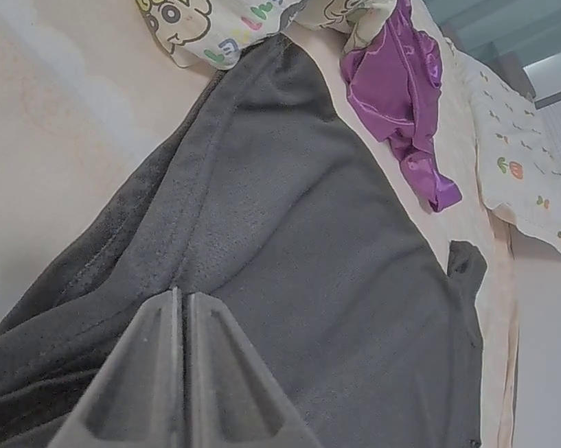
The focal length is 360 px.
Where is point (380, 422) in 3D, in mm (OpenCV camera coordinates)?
(73, 140, 250)

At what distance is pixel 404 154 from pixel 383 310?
0.183 metres

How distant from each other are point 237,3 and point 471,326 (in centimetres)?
53.8

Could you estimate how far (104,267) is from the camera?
108 millimetres

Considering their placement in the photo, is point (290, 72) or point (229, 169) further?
point (290, 72)

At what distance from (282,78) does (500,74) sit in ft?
5.280

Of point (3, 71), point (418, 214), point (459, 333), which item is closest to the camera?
point (3, 71)

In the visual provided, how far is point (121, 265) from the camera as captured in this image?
107 mm

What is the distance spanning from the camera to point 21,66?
3.78 inches

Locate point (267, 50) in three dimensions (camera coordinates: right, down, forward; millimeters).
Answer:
(-4, -93, 181)

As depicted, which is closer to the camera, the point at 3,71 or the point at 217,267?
the point at 3,71

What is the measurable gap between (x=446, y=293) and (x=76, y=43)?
44.9 centimetres

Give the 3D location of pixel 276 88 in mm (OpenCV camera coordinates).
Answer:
(0, -75, 191)

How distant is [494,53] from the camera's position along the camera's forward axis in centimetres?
147.7

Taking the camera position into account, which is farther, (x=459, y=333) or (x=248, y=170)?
(x=459, y=333)

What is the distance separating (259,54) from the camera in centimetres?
17.7

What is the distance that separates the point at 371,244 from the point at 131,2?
224mm

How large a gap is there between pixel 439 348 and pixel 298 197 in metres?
0.294

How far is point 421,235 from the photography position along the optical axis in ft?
1.235

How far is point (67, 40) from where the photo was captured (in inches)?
4.38

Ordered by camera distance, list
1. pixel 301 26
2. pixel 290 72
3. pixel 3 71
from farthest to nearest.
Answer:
pixel 301 26, pixel 290 72, pixel 3 71

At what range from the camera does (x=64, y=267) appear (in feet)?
0.336

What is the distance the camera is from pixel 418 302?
1.150 ft
